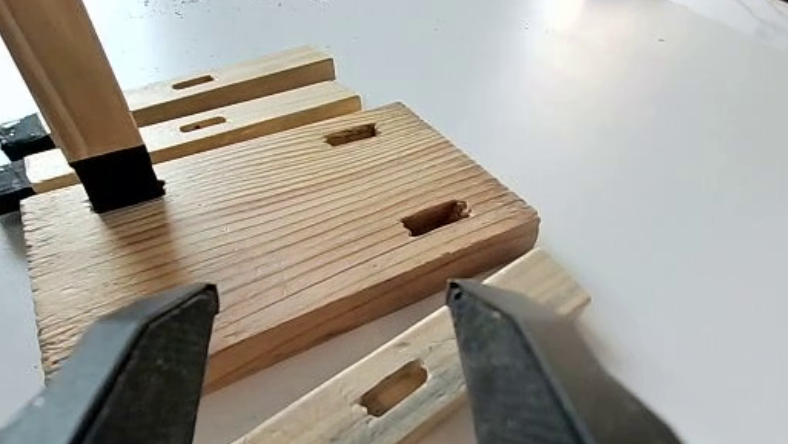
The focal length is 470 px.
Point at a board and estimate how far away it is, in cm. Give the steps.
Pixel: (283, 225)
Endpoints: (38, 315), (513, 192)
Size in pixels = √((513 - 38)² + (315 - 192)²) = 491 px
Physical size ≈ 20.8 cm
Depth = focal length × physical size / size in pixels = 470 × 20.8 / 491 = 19.9 cm
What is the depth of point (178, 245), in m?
0.20
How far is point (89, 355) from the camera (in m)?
0.07
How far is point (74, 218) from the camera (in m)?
0.21
